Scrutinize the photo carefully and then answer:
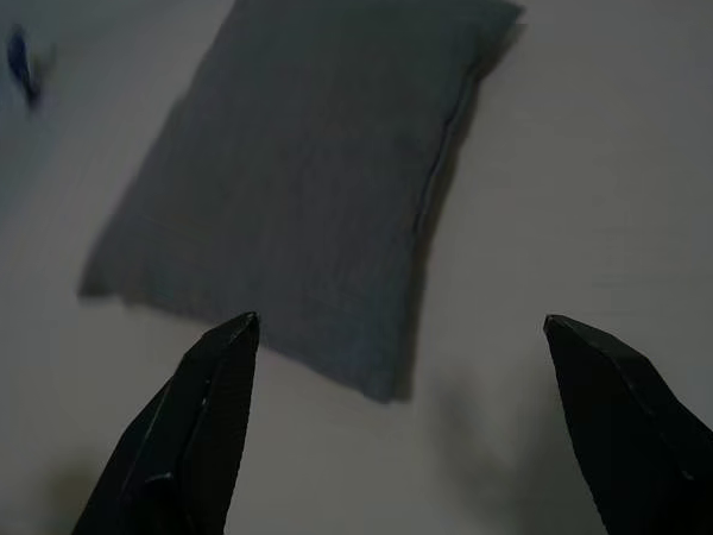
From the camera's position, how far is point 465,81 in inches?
16.16

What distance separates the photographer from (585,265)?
0.318 metres

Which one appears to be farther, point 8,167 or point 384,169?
point 8,167

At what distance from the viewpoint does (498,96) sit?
43.5 cm

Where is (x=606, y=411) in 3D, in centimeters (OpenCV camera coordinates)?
(4.4, 2.6, 8.5)

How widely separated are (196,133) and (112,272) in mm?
121

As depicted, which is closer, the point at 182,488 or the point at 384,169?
the point at 182,488

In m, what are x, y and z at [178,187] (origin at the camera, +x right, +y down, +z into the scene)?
(-0.124, -0.056, 0.336)

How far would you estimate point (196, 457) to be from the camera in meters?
0.072

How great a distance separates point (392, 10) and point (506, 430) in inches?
13.22

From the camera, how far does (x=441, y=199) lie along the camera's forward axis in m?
0.390

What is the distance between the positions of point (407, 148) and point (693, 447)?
0.949ft

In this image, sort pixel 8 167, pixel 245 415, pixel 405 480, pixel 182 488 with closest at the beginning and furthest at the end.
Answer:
pixel 182 488
pixel 245 415
pixel 405 480
pixel 8 167

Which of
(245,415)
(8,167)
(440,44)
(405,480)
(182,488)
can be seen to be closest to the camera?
(182,488)

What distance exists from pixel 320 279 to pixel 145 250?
0.135 m

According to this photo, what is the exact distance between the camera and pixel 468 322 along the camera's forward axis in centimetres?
32.0

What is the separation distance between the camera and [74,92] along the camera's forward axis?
0.879 meters

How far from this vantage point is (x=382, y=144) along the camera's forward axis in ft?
1.082

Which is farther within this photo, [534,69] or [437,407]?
[534,69]

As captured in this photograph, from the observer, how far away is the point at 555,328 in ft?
0.354

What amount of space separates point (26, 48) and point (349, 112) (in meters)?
0.941

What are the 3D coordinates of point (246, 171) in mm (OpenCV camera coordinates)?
(-74, -64, 324)
